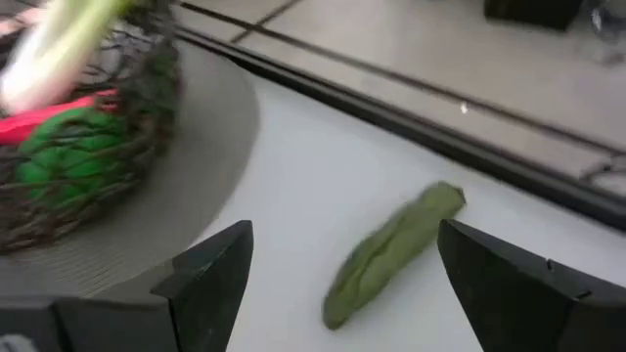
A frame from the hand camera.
### To centre the basket at (76, 187) in the photo, should the camera be panned left or right?
Left.

### If the camera had to dodge the basket at (76, 187), which way should it dodge, left or right?
Right.

